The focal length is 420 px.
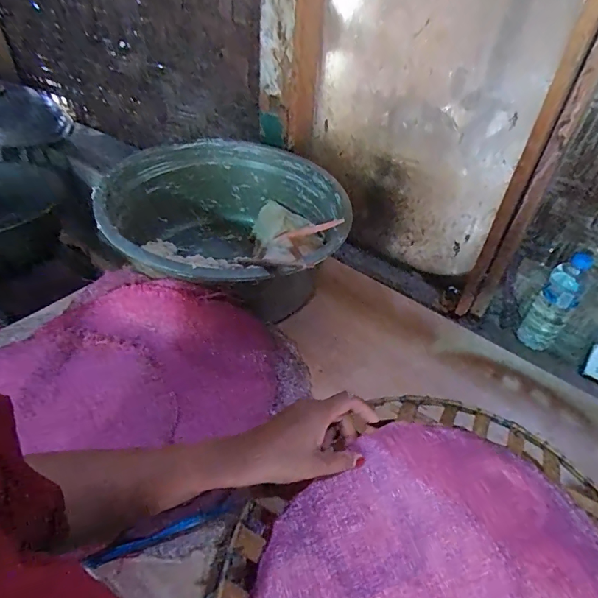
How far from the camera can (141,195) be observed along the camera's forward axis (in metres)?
0.83

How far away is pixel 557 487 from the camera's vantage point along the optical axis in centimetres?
45.2

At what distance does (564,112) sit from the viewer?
0.61m

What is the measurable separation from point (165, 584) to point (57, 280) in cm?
130.1

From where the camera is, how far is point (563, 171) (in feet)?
2.38

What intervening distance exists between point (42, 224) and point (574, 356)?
1.48 meters

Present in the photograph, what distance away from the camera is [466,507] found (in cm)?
42.1

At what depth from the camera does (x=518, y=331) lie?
90.5cm

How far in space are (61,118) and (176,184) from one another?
1.07 metres

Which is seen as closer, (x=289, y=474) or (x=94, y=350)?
(x=289, y=474)

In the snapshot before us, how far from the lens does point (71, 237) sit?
4.575 ft

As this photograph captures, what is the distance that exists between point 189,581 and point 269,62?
0.83 metres

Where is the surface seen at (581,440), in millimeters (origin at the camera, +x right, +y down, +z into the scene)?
(417, 210, 627)

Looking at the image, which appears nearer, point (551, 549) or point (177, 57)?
point (551, 549)

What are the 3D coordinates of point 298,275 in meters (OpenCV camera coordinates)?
(-0.001, -0.043, 0.783)

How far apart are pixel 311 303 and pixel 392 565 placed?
1.519ft

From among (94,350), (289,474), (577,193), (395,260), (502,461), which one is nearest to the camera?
(289,474)

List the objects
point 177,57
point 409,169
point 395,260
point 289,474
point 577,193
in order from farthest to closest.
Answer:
point 177,57
point 395,260
point 409,169
point 577,193
point 289,474

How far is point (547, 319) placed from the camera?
0.87 m

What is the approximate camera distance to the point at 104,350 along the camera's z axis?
2.117ft

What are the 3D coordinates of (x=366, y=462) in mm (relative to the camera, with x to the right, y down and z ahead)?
(68, 166, 428)

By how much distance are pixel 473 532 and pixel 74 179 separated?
169.5cm

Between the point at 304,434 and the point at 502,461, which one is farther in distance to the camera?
the point at 502,461
